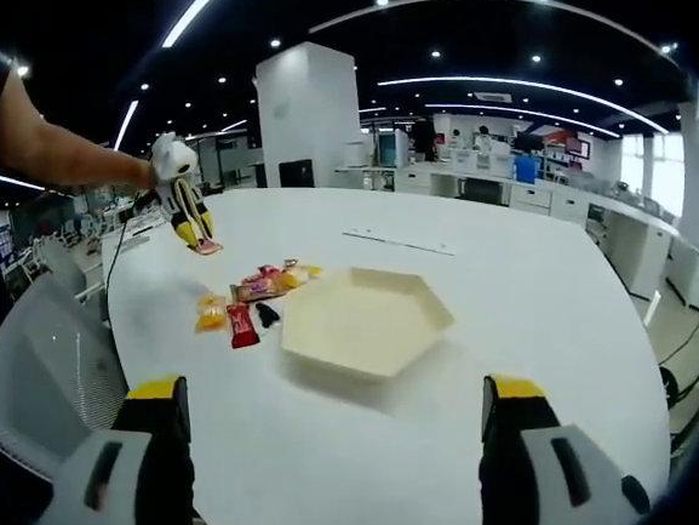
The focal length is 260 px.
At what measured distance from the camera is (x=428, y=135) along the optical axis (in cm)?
395.2

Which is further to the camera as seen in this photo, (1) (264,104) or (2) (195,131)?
(2) (195,131)

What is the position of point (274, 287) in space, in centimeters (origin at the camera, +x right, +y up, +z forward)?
(-12.2, -4.1, 40.4)

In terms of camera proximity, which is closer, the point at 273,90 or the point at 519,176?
the point at 519,176

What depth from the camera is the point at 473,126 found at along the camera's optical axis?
5.449 meters

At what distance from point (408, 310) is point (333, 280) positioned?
123 mm

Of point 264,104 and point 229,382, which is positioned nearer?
point 229,382

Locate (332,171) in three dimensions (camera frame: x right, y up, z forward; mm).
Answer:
(-209, 1167, 3132)

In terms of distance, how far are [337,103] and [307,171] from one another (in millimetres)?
1107

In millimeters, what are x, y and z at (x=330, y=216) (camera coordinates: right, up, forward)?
(-63, 152, 830)

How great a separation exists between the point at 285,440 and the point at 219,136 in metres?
6.055

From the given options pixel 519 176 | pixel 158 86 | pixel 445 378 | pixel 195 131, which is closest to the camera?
pixel 445 378

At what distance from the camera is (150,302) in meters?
0.390

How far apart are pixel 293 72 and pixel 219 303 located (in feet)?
11.025

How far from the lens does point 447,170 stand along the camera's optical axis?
2.244m

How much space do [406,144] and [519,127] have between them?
203.23 inches

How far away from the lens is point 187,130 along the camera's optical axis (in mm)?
4529

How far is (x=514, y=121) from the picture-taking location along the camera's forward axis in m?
4.934

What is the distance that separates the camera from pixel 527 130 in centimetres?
478.9

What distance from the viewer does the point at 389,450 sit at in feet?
0.553

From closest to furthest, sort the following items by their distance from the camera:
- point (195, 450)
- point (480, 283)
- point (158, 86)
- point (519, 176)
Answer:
point (195, 450) → point (480, 283) → point (519, 176) → point (158, 86)

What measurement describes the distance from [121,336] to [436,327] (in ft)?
1.622

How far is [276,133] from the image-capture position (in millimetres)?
3050
